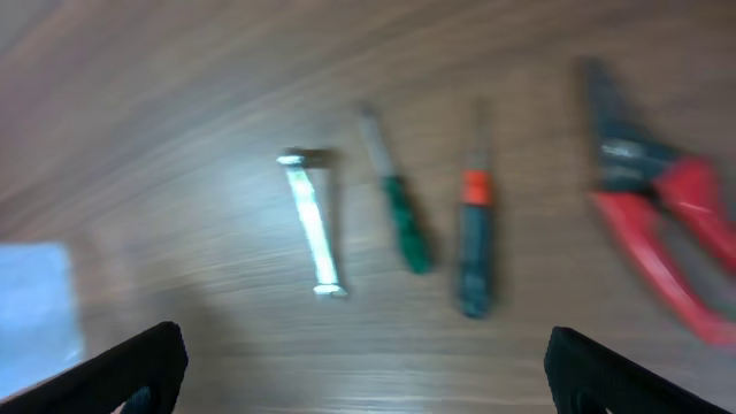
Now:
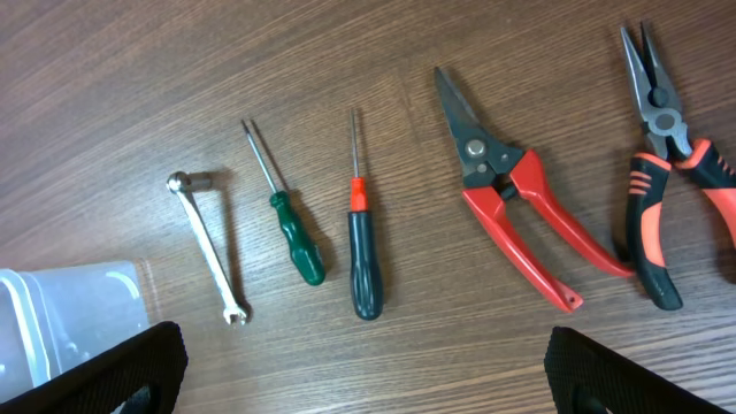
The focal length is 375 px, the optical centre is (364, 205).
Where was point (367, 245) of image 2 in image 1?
[484, 241]
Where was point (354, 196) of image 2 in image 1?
[472, 188]
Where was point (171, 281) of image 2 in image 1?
[270, 251]
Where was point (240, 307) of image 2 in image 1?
[339, 286]
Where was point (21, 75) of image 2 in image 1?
[153, 47]
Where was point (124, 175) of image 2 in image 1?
[237, 147]
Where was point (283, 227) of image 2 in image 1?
[391, 212]
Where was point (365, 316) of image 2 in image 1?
[467, 314]
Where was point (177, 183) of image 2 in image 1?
[289, 159]
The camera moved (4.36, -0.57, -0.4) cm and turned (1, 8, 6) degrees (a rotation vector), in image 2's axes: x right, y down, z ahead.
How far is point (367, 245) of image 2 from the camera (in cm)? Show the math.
Same point in image 1: (484, 241)
Lens distortion: small
Without the rotation = (484, 241) rotated by (-1, -8, -6) degrees = (432, 237)
Parallax in x = 432 − 367 = 65 px
Pixels from centre = 432 − 364 = 68 px
Depth = (focal length × move right − pixels from centre × move ahead) / parallax = (375 × 4.36 − 68 × (-0.4)) / 65 = (1635 − (-27.2)) / 65 = 1662.2 / 65 = 25.6 cm
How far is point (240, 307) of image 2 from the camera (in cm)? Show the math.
Same point in image 1: (339, 286)
Lens distortion: small
Without the rotation = (339, 286) rotated by (-1, -8, -6) degrees = (295, 299)
Parallax in x = 295 − 240 = 55 px
Pixels from centre = 295 − 364 = -69 px
Depth = (focal length × move right − pixels from centre × move ahead) / parallax = (375 × 4.36 − (-69) × (-0.4)) / 55 = (1635 − 27.6) / 55 = 1607.4 / 55 = 29.2 cm
